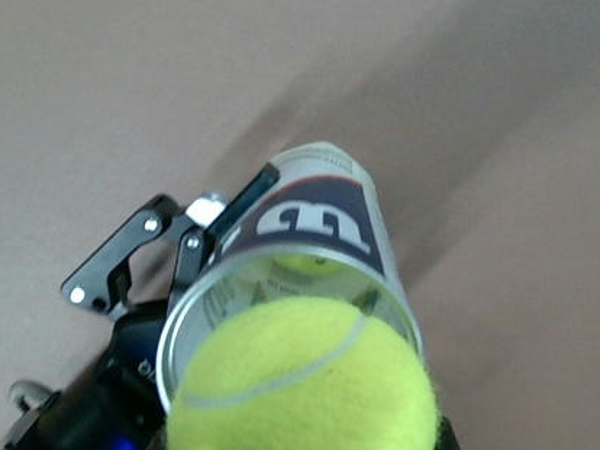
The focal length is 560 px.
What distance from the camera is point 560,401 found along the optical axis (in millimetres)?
391

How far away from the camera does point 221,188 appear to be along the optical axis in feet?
1.180

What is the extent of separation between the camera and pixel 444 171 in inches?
13.66

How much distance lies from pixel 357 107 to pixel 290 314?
0.747 ft

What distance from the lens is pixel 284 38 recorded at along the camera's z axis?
0.330 meters

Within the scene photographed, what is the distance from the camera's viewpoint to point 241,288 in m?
0.168

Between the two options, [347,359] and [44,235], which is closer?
[347,359]

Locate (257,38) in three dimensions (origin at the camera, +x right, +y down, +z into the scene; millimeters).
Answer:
(-24, -109, 331)

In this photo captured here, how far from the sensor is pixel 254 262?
0.164 m

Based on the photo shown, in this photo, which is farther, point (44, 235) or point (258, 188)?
point (44, 235)

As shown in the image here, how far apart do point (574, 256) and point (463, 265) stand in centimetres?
7.4

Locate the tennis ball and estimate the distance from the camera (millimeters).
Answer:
(302, 430), 115 millimeters

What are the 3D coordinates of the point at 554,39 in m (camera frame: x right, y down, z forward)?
(0.149, -0.109, 0.319)

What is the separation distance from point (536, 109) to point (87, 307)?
273 millimetres

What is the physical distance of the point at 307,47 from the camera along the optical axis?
330 mm

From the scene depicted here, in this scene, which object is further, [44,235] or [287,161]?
[44,235]

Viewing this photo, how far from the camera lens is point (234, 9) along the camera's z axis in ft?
1.073

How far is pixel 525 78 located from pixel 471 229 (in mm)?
98
